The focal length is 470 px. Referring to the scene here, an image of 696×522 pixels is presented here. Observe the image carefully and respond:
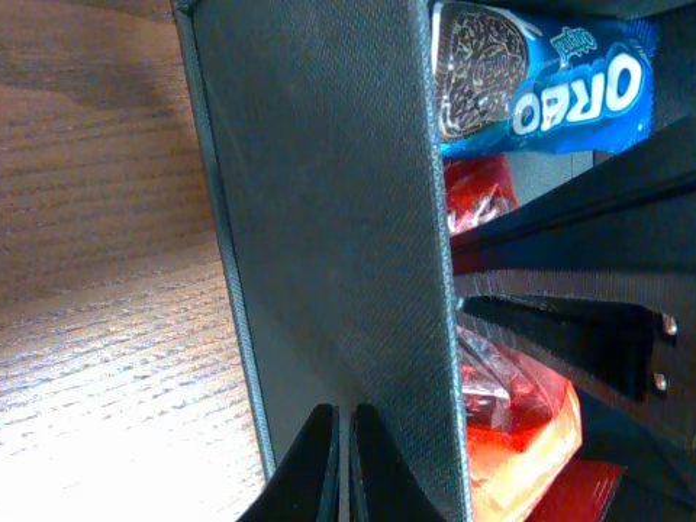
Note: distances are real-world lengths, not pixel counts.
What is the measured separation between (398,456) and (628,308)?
75 millimetres

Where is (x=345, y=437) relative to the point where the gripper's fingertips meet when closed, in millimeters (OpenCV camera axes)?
(2, 3, 3)

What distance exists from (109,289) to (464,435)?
9.2 centimetres

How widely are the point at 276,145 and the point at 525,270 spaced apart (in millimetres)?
60

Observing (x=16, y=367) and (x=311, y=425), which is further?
(x=16, y=367)

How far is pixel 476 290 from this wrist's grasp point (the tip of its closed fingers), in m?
0.05

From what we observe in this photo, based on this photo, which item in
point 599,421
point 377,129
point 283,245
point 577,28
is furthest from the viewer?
point 599,421

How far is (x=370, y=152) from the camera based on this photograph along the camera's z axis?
0.247 feet

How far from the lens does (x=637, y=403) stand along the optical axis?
4.16 inches

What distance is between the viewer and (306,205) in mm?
94

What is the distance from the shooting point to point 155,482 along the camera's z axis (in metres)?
0.13

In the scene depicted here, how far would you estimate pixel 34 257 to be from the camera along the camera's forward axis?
10.8 cm

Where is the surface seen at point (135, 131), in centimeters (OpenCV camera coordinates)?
(-5.4, -3.3, 11.8)

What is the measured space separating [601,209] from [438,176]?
0.145 feet

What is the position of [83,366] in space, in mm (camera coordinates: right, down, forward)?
(-66, 26, 116)

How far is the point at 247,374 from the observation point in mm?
142

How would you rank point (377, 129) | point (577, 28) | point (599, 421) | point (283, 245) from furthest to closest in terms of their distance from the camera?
1. point (599, 421)
2. point (577, 28)
3. point (283, 245)
4. point (377, 129)

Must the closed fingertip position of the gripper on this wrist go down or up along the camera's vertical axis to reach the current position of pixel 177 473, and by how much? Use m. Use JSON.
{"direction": "down", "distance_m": 0.027}

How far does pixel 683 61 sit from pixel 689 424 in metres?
0.17

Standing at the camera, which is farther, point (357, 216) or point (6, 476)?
point (6, 476)

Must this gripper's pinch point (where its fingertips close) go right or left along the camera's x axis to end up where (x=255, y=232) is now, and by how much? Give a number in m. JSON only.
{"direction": "left", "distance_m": 0.021}

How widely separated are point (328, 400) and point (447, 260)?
1.95 inches

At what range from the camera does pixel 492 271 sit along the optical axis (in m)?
0.11

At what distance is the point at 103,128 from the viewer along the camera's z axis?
0.11 meters

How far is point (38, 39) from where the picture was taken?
0.341 feet

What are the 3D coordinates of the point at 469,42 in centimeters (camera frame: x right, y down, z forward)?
(3.2, -5.8, 12.6)
